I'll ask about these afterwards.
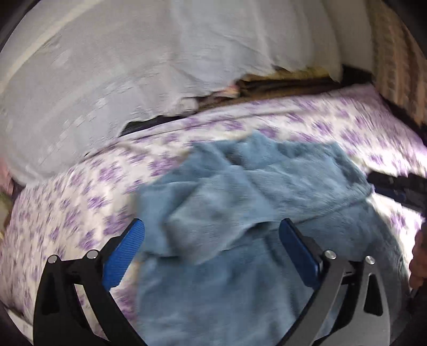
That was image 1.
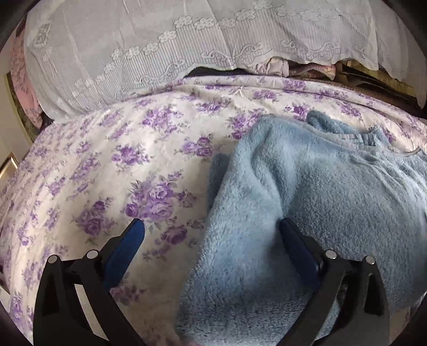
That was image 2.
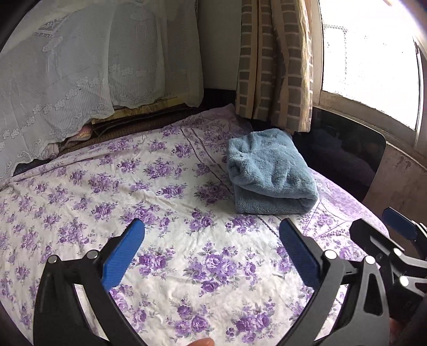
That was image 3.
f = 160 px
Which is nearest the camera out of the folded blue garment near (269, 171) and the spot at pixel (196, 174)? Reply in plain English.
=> The folded blue garment near (269, 171) is closest.
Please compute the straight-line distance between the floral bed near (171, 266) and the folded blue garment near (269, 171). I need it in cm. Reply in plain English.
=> It's about 23.1 cm.
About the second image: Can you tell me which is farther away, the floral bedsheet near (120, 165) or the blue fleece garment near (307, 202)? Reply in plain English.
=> It's the floral bedsheet.
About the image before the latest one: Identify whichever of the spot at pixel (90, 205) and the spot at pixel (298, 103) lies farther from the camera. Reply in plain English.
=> the spot at pixel (298, 103)
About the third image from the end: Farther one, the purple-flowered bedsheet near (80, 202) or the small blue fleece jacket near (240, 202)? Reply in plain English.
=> The purple-flowered bedsheet sits farther back.
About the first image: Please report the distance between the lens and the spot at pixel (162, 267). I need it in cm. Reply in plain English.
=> Depth: 17.2 cm.
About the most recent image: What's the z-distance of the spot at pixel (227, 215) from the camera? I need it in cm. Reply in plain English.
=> Roughly 28.7 cm from the viewpoint.
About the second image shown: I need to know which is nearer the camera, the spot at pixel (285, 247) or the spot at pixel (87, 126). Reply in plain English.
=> That's the spot at pixel (285, 247).
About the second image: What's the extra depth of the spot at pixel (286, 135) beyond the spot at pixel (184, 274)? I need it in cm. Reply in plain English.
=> The spot at pixel (286, 135) is farther by 3.1 cm.
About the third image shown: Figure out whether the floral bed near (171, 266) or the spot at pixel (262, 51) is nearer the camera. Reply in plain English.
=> The floral bed near (171, 266) is closest.
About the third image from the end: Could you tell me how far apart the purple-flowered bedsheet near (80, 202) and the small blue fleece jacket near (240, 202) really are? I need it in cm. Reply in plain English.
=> They're about 37.4 cm apart.
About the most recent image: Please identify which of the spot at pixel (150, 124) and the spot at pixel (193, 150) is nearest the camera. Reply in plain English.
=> Going with the spot at pixel (193, 150).
